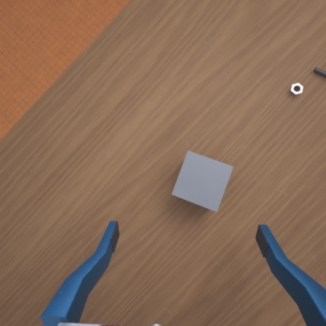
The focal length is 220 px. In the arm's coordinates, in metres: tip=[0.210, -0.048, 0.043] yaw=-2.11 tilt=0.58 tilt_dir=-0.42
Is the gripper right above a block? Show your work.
Block: at (202, 180)
Where the gripper would land: (187, 220)
Offset right in the picture ≈ 0.012 m
Offset up in the picture ≈ 0.038 m
Picture right, in the arm's axes = (cos(yaw), sin(yaw)) = (cos(-2.11), sin(-2.11)) = (-0.513, -0.858)
Picture up, in the arm's axes = (-sin(yaw), cos(yaw)) = (0.858, -0.513)
Move = offset right × picture right + offset up × picture up = 0.012 × (-0.513, -0.858) + 0.038 × (0.858, -0.513) = (0.026, -0.030) m
Goal = tip + move = (0.210, -0.048) + (0.026, -0.030) = (0.236, -0.078) m
Distance to move = √(0.026² + (-0.030)²) = 0.040 m
Lined up (within 0.02 m)? 0.040 ≥ 0.02, so no
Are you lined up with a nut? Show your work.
Nut: at (297, 87)
Where the gripper would land: (187, 220)
Offset right in the picture ≈ 0.104 m
Offset up in the picture ≈ 0.128 m
Picture right, in the arm's axes = (cos(yaw), sin(yaw)) = (cos(-2.11), sin(-2.11)) = (-0.513, -0.858)
Picture up, in the arm's axes = (-sin(yaw), cos(yaw)) = (0.858, -0.513)
Move = offset right × picture right + offset up × picture up = 0.104 × (-0.513, -0.858) + 0.128 × (0.858, -0.513) = (0.056, -0.155) m
Goal = tip + move = (0.210, -0.048) + (0.056, -0.155) = (0.266, -0.203) m
Distance to move = √(0.056² + (-0.155)²) = 0.165 m
Lined up (within 0.02 m)? 0.165 ≥ 0.02, so no
